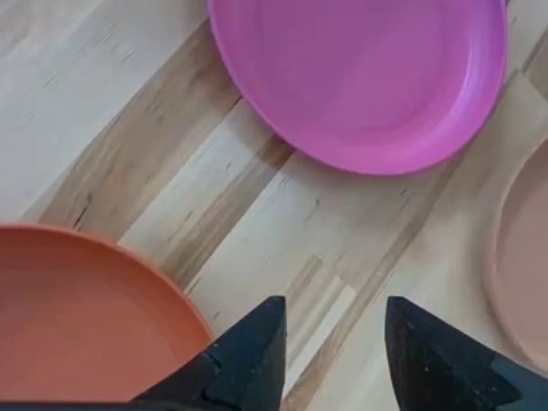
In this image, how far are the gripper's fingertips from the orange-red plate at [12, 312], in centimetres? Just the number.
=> 19.0
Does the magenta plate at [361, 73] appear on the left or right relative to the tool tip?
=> right
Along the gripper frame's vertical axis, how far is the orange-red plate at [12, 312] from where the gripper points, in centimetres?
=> down: 5.3
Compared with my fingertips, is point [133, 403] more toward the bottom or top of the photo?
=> bottom
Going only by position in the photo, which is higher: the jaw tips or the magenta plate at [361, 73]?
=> the magenta plate at [361, 73]
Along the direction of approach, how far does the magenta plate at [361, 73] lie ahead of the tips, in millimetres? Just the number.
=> 208
